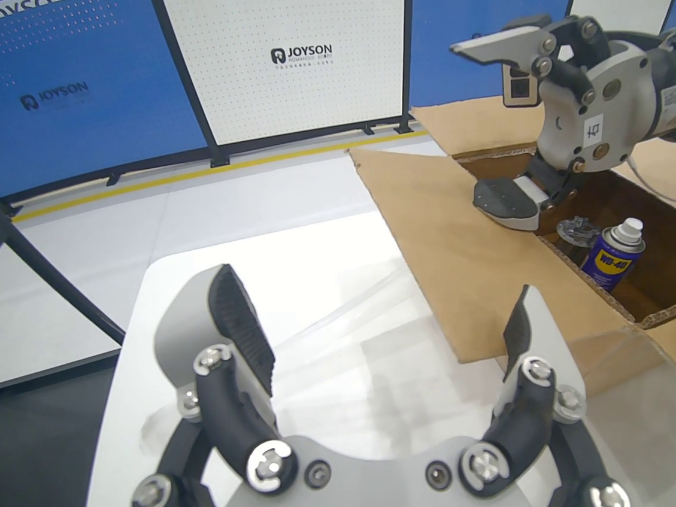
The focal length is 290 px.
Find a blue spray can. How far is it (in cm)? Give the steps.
Location: (614, 257)
Edges: (598, 236), (633, 263)
Size in pixels = sqrt((633 - 598)^2 + (263 - 236)^2) = 44 px
Physical size: about 4.5 cm
Depth = focal length * physical size / size in pixels = 290 * 4.5 / 44 = 29.7 cm
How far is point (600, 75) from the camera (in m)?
0.146
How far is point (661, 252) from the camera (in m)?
0.337
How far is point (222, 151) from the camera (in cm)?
208.8
